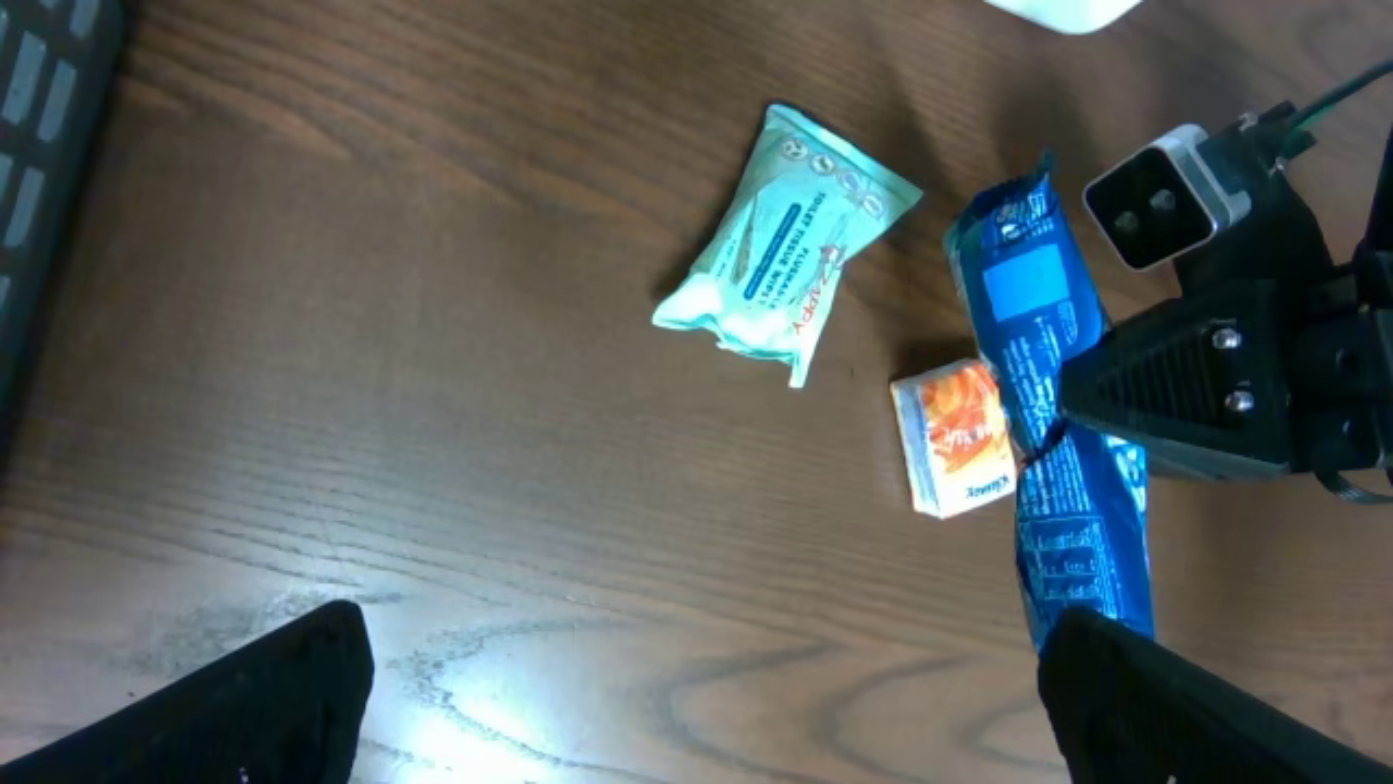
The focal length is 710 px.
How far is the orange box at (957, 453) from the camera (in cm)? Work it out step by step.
Physical span ~ 7.4 cm
Edge pixels: (941, 369), (969, 508)
Span in the image = sqrt((969 - 941)**2 + (508 - 369)**2) = 142 px
Depth = focal length * physical span / span in the image = 710 * 7.4 / 142 = 37.0 cm
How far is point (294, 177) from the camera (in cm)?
29.4
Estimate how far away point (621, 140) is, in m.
0.334
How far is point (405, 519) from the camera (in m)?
0.313
